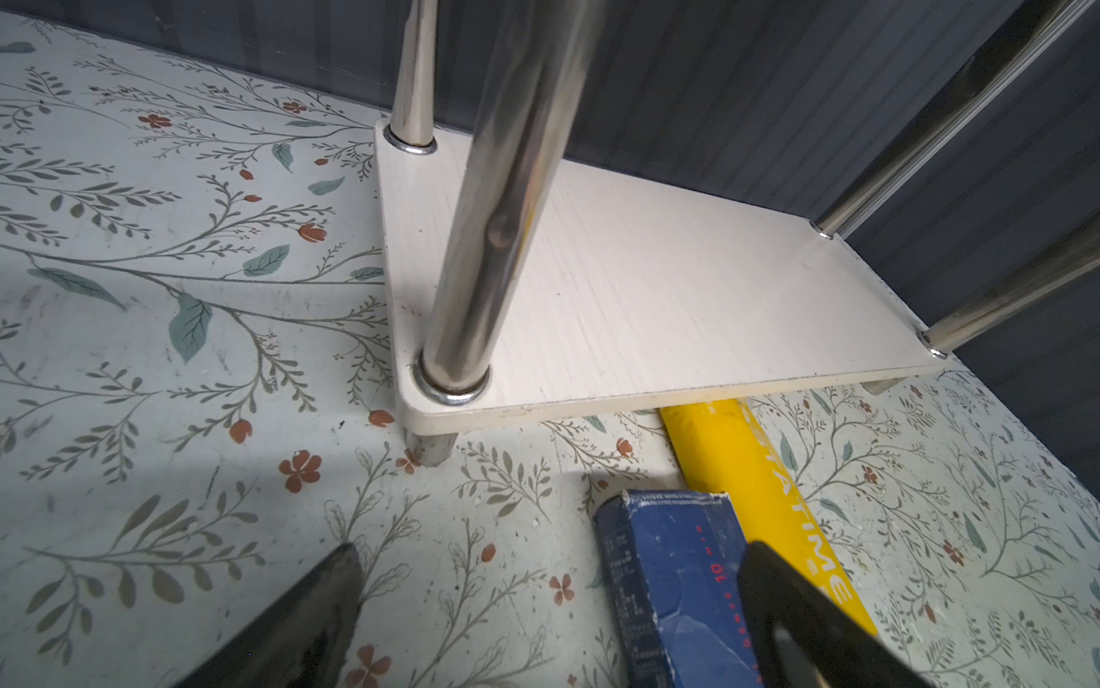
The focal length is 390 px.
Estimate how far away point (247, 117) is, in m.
0.292
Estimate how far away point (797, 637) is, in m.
0.074
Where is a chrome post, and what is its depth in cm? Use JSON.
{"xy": [547, 36], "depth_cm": 7.0}
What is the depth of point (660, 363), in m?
0.204
